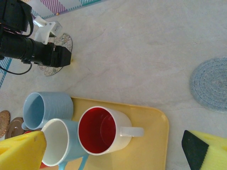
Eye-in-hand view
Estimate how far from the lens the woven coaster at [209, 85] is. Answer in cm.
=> 25.4
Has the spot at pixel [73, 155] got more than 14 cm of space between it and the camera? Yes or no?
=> Yes.
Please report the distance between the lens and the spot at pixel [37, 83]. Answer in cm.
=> 51.9
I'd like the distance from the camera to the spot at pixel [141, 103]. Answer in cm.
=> 30.6
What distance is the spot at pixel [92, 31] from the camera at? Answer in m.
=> 0.458
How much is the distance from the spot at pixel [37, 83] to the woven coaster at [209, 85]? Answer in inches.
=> 20.8
